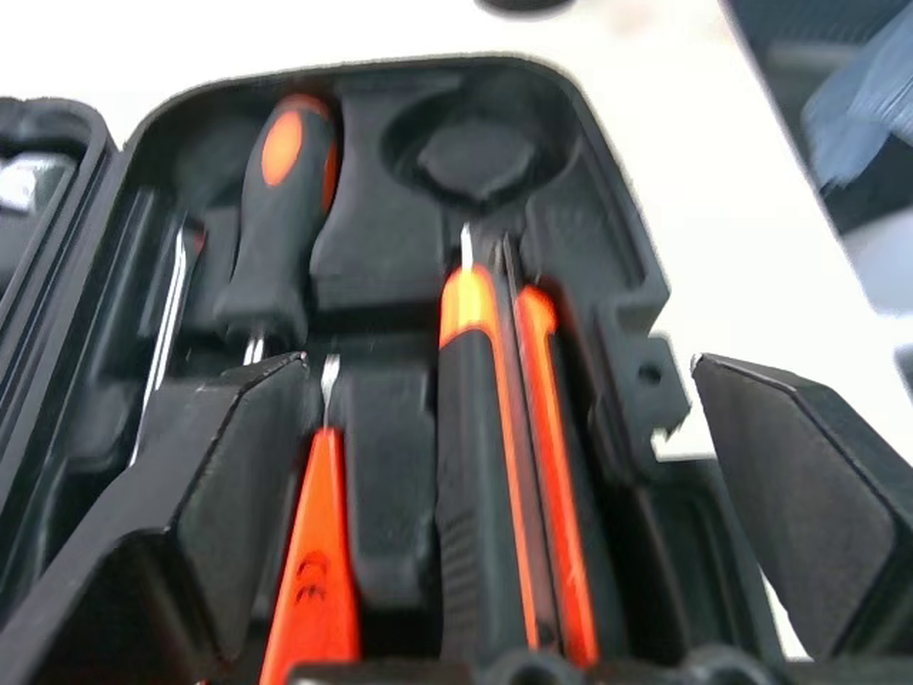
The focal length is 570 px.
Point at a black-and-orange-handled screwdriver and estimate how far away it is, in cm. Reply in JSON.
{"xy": [290, 177], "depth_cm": 15.4}
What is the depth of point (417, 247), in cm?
14.2
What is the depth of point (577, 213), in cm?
14.4
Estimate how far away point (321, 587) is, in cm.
9.5
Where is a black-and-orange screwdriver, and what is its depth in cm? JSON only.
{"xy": [500, 605], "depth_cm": 7.8}
